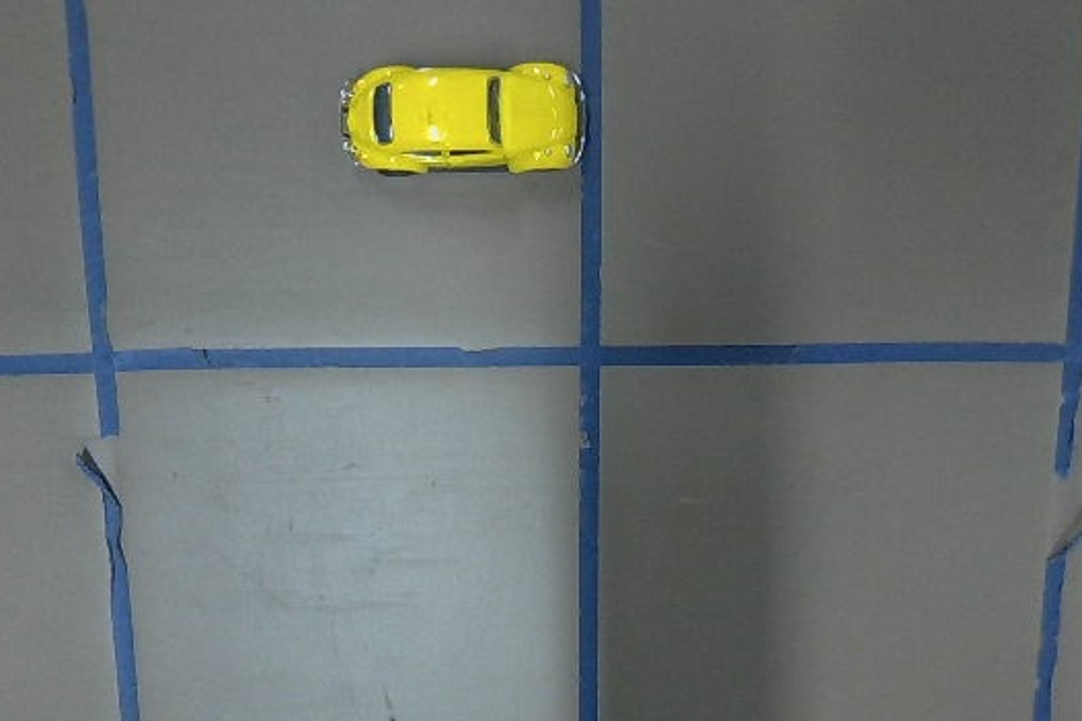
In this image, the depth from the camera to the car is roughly 16.9 inches.
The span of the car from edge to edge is 1.7 inches.
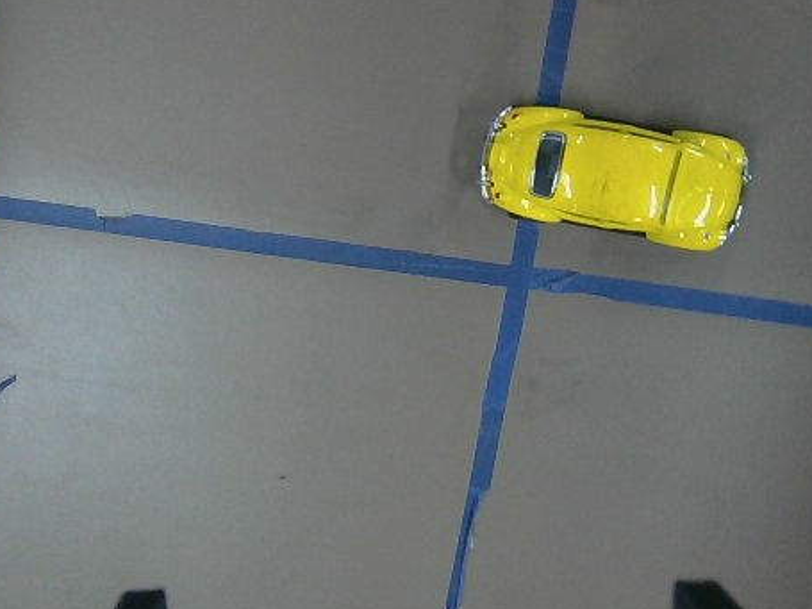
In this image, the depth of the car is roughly 13.1 inches.
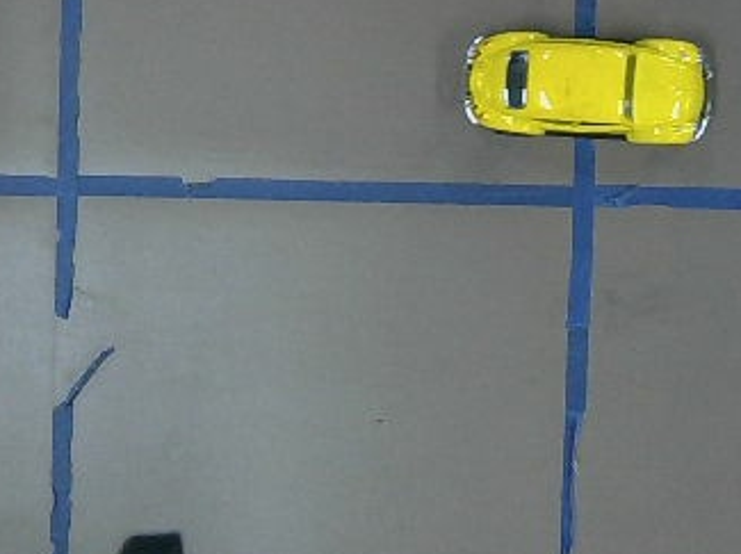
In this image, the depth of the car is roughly 19.0 inches.
